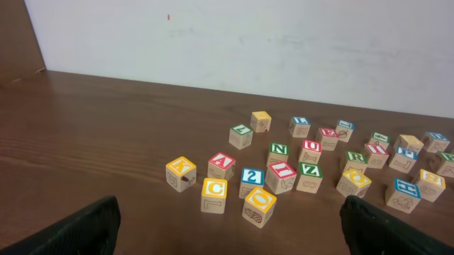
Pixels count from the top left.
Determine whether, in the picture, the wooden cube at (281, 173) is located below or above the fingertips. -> Above
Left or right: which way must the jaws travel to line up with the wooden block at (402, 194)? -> Right
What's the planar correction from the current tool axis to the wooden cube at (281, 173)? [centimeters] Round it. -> Right by 7 cm and down by 12 cm
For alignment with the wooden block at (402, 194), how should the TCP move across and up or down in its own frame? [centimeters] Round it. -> Right by 23 cm and down by 14 cm
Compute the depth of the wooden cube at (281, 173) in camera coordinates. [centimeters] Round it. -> 31 cm
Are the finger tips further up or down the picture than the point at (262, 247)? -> Up
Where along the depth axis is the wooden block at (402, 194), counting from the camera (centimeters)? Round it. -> 30 cm
